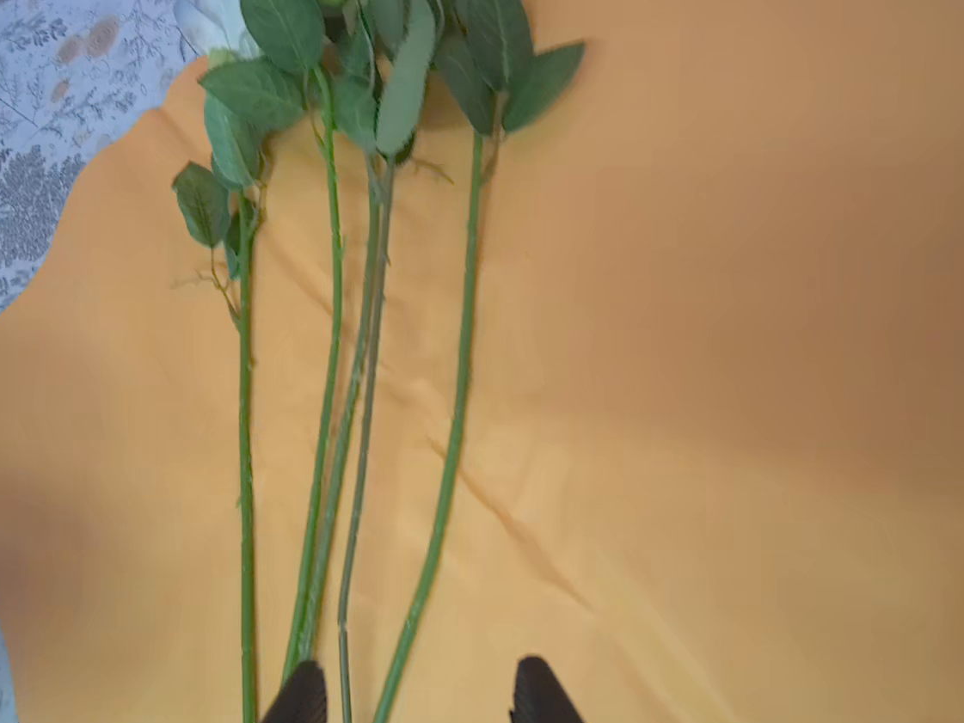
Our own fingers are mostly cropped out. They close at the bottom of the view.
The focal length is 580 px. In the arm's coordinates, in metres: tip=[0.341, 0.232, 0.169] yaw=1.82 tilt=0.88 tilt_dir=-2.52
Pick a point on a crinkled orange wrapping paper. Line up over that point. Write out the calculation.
Crinkled orange wrapping paper: at (857, 501)
Spot straight below the gripper: (573, 624)
Error right in the image: about 0.102 m
Error up in the image: about 0.039 m
Image right, in the arm's axes = (cos(yaw), sin(yaw)) = (cos(1.82), sin(1.82)) = (-0.247, 0.969)
Image up, in the arm's axes = (-sin(yaw), cos(yaw)) = (-0.969, -0.247)
Move = error right * image right + error up * image up = 0.102 * (-0.247, 0.969) + 0.039 * (-0.969, -0.247) = (-0.063, 0.089) m
New position = tip + move = (0.341, 0.232) + (-0.063, 0.089) = (0.278, 0.321) m
Distance to move = sqrt((-0.063)^2 + 0.089^2) = 0.109 m
Lined up before the move (within 0.02 m)? 0.109 >= 0.02, so no
